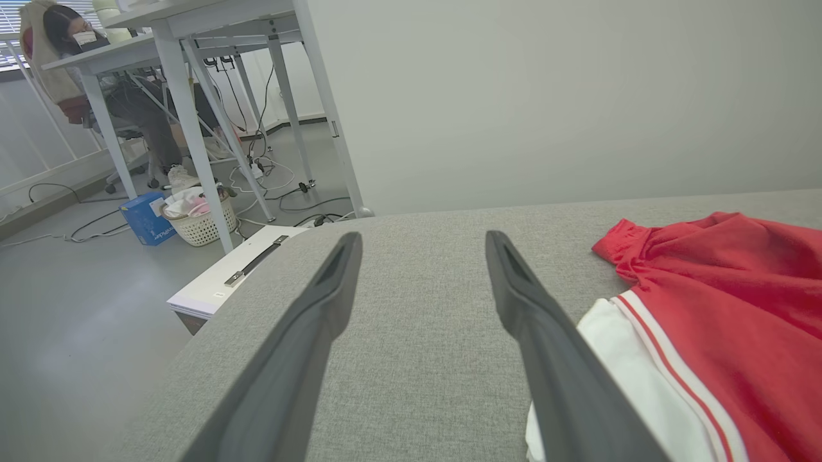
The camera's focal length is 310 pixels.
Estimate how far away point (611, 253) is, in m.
0.28
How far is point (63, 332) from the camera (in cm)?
93.9
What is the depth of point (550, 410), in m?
0.06
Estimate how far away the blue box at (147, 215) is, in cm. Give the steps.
Physical span ≈ 21.5 cm
Opposite edges: (138, 196), (161, 242)
Apparent span = sqrt((161 - 138)^2 + (242 - 196)^2) = 51 px
Depth = focal length * physical span / apparent span = 310 * 21.5 / 51 = 130.7 cm
